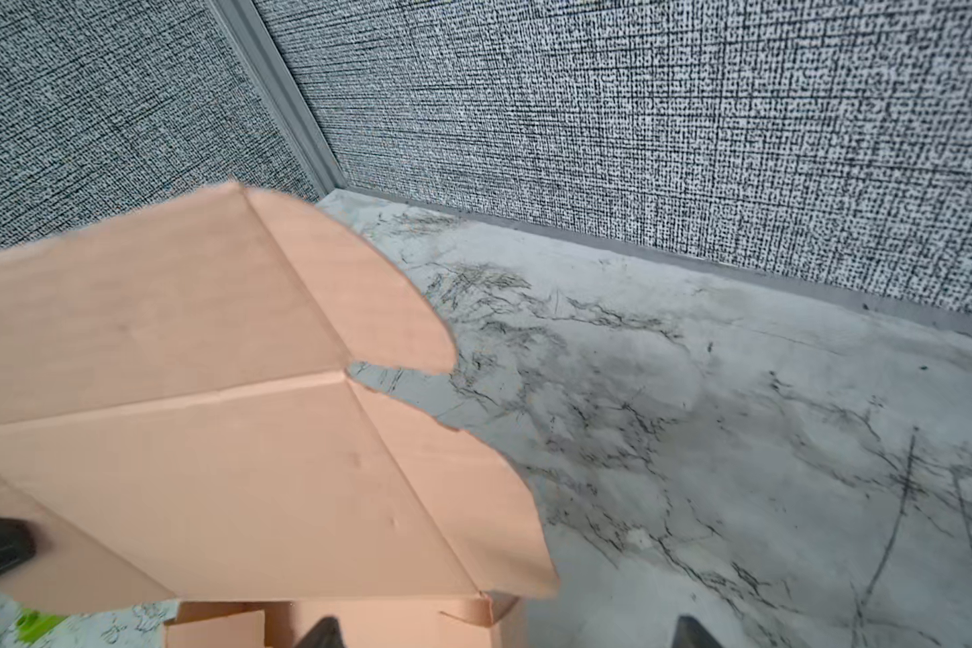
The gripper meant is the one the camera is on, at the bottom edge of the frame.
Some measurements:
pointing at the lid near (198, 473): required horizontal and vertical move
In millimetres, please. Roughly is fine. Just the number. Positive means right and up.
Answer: -91, 5
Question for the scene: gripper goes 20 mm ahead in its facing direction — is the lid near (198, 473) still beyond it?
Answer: yes
